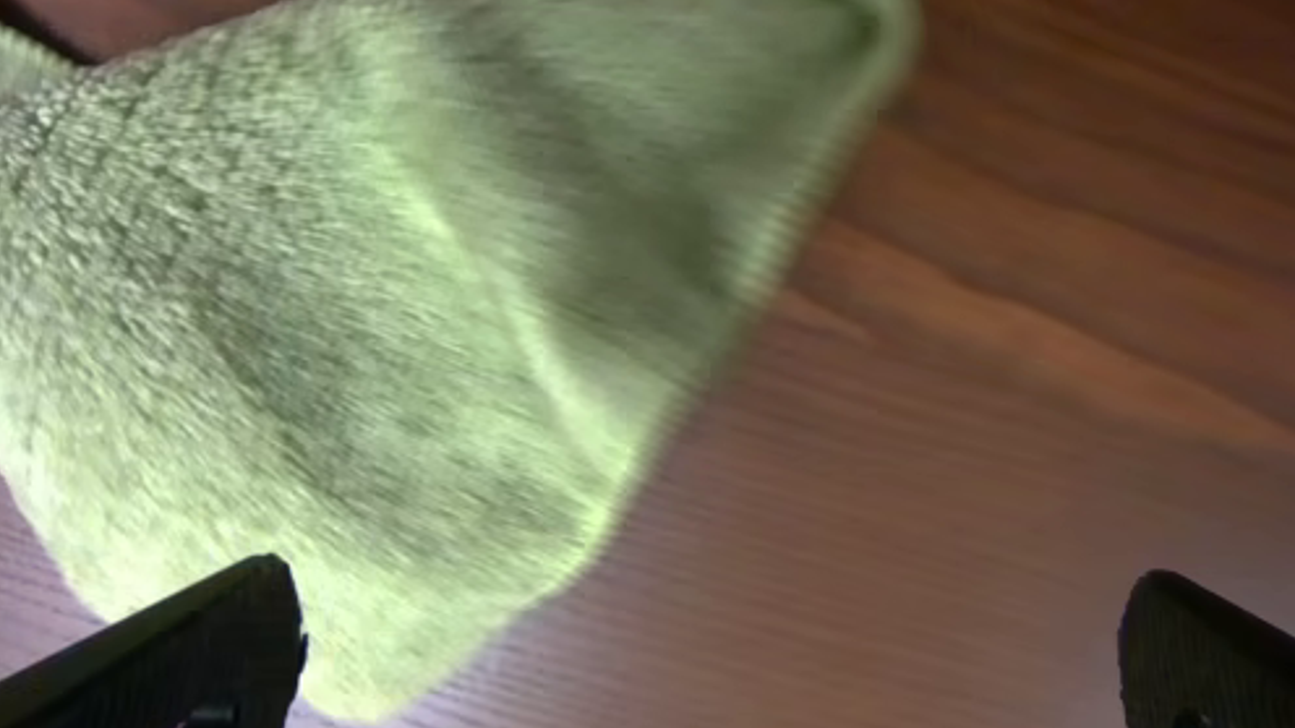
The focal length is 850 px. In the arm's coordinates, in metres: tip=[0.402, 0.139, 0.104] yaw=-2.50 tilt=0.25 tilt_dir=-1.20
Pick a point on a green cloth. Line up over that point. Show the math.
Green cloth: at (330, 267)
Spot straight below the gripper: (672, 381)
Gap right in the picture ≈ -0.079 m
Gap up in the picture ≈ 0.028 m
Picture right, in the arm's axes = (cos(yaw), sin(yaw)) = (cos(-2.50), sin(-2.50)) = (-0.801, -0.598)
Picture up, in the arm's axes = (-sin(yaw), cos(yaw)) = (0.598, -0.801)
Move = gap right · picture right + gap up · picture up = -0.079 · (-0.801, -0.598) + 0.028 · (0.598, -0.801) = (0.080, 0.025) m
Goal = tip + move = (0.402, 0.139) + (0.080, 0.025) = (0.482, 0.164) m
Length of the move = √(0.080² + 0.025²) = 0.084 m
Lined up already (within 0.02 m)? 0.084 ≥ 0.02, so no
